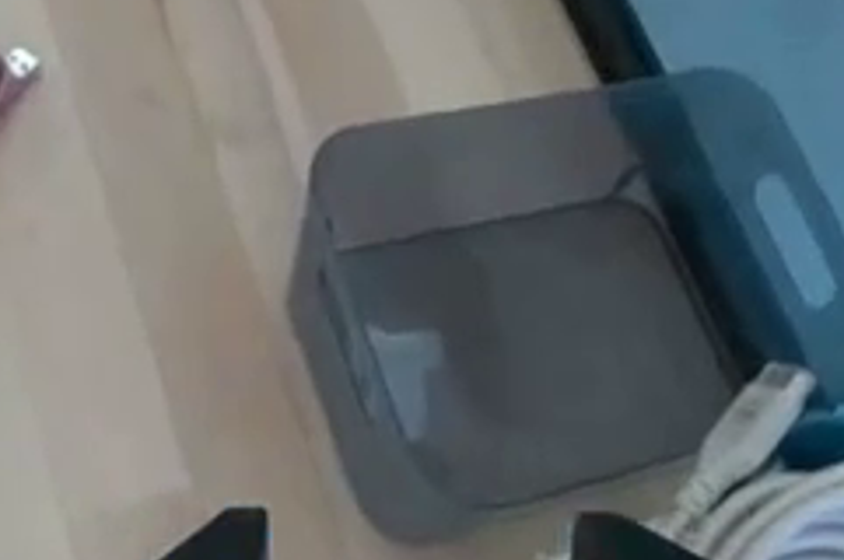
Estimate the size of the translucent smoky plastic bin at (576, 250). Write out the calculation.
Physical size: about 20.9 cm
Edge pixels: (310, 362), (818, 193)
Apparent size = sqrt((818 - 310)^2 + (362 - 193)^2) = 535 px
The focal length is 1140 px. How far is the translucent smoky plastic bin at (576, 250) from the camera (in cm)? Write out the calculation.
Distance = focal length * physical size / apparent size = 1140 * 20.9 / 535 = 44.5 cm
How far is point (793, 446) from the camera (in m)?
0.40
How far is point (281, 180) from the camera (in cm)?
47.0
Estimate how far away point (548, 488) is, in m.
0.44
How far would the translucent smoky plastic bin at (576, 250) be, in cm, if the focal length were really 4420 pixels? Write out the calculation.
Distance = focal length * physical size / apparent size = 4420 * 20.9 / 535 = 172.7 cm
